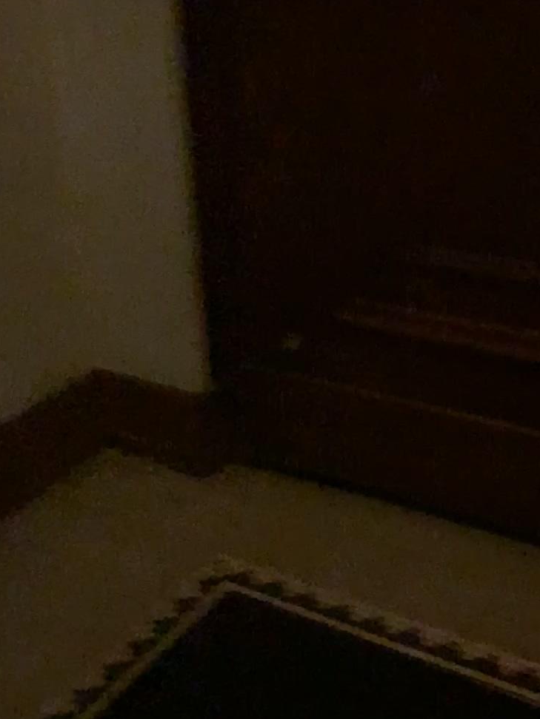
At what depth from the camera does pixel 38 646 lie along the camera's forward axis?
240 cm

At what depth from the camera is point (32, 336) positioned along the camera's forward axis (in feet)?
9.53

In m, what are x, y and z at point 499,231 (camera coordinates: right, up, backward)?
(0.47, 0.26, -2.42)

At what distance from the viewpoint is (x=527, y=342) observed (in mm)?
2463

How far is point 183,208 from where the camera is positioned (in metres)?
2.75

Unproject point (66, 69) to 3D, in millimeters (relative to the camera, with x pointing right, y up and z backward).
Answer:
(-479, 682, -2723)

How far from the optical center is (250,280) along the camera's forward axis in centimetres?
281

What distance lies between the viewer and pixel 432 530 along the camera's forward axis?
8.83 feet

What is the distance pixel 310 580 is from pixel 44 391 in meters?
0.88

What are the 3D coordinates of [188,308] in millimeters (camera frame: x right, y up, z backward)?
(-199, 125, -2868)

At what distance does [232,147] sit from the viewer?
8.84 ft

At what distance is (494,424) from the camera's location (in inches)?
102

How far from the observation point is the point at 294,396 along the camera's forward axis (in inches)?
112
